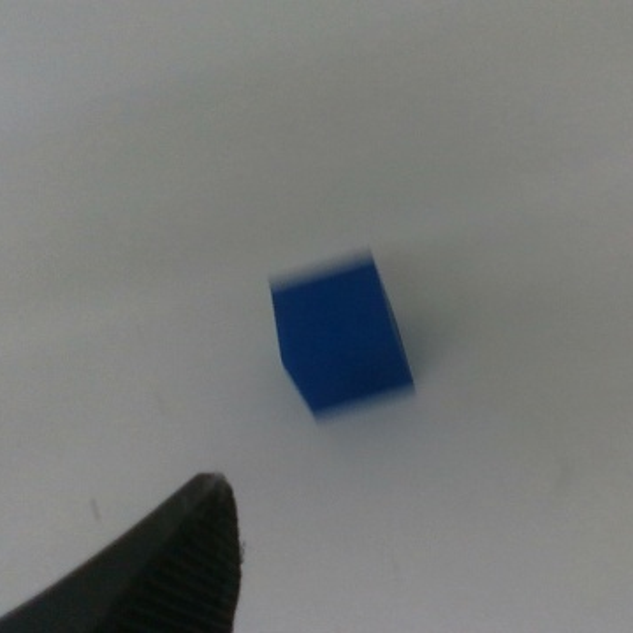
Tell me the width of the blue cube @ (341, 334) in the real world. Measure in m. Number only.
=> 0.052
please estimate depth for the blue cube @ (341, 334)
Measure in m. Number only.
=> 0.343
